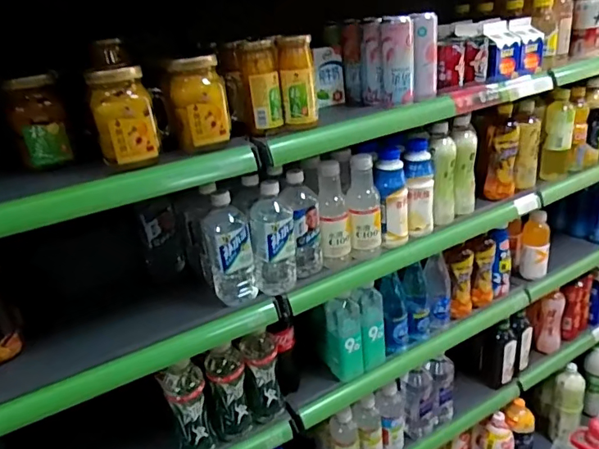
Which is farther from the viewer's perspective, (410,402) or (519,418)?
(519,418)

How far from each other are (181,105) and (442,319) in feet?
2.498

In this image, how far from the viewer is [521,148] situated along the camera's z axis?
1075 mm

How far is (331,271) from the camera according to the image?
92.4cm

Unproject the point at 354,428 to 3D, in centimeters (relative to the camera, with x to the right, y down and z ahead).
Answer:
(12.2, 45.1, 108.1)

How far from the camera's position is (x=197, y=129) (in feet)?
2.257

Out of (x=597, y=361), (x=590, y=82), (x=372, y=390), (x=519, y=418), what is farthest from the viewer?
(x=597, y=361)

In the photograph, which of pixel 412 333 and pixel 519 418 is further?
pixel 519 418

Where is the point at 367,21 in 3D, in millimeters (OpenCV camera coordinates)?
(120, -359, 863)

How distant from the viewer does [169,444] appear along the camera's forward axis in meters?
0.896

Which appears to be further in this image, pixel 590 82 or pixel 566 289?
pixel 566 289

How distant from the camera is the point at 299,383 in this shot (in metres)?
1.028

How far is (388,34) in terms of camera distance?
2.677 feet

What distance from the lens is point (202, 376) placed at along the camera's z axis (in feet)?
2.829

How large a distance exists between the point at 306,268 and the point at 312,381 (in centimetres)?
29.1

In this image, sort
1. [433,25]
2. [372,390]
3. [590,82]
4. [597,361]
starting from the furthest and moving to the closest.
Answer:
[597,361] > [590,82] > [372,390] > [433,25]

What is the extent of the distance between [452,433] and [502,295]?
384mm

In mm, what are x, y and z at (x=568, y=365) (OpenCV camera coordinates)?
(821, 432, 1490)

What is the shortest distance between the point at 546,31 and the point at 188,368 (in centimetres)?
96.2

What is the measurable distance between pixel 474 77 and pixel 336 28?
278 mm

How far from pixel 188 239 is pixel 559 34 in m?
0.876

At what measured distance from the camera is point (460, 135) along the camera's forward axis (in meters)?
1.000

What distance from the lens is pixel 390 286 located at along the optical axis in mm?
1032
